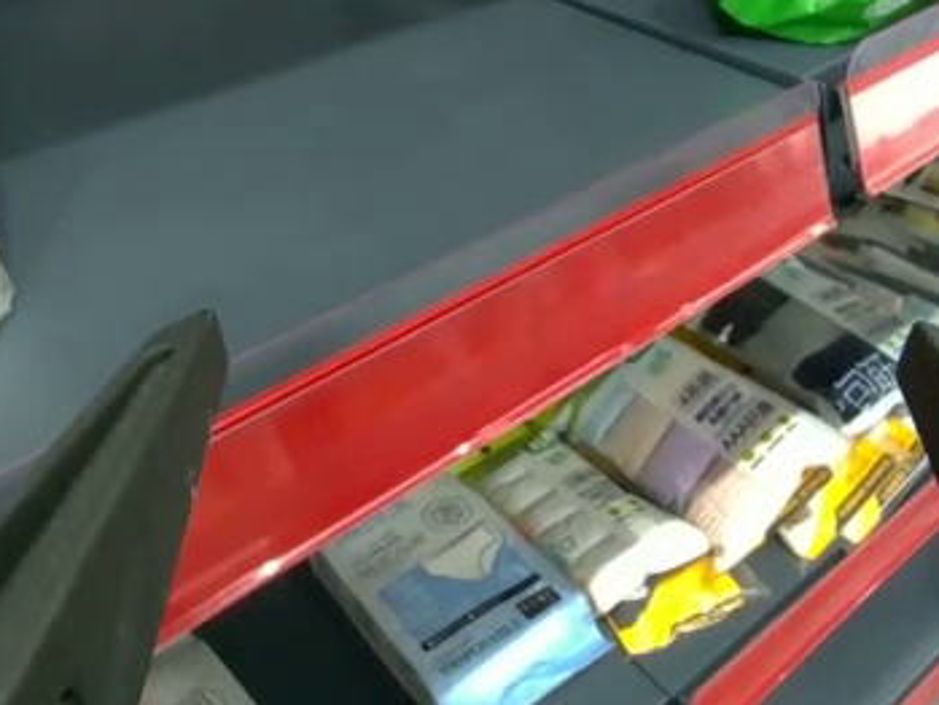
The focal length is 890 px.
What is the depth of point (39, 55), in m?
0.360
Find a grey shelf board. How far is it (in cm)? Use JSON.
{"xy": [283, 127], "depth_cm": 29.8}
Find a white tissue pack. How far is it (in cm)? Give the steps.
Pixel: (477, 620)
Edges: (385, 662), (532, 548)
Size in the image = √((532 - 385)² + (662 - 548)²) = 186 px
Real size ≈ 12.5 cm
Depth = focal length · real size / size in the image = 890 · 12.5 / 186 = 59.8 cm
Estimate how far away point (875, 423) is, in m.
0.654
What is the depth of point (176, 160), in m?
0.286
